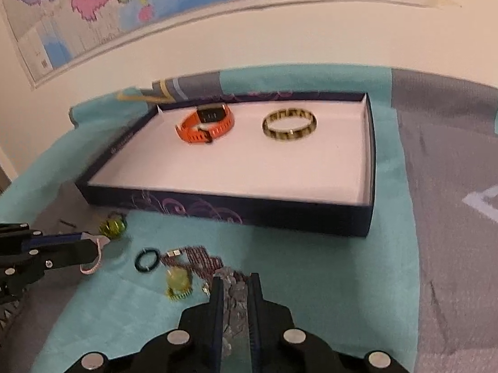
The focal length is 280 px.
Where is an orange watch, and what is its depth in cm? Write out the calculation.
Position in the image: (215, 115)
Opposite edges: (181, 139), (230, 110)
Size in pixels = sqrt((230 - 181)**2 + (139 - 110)**2) = 57 px
True size ~ 7.0 cm
Depth = focal length * true size / size in pixels = 280 * 7.0 / 57 = 34.4 cm
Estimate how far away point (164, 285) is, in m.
0.19
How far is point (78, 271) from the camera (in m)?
0.22
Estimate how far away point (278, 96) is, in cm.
31.2
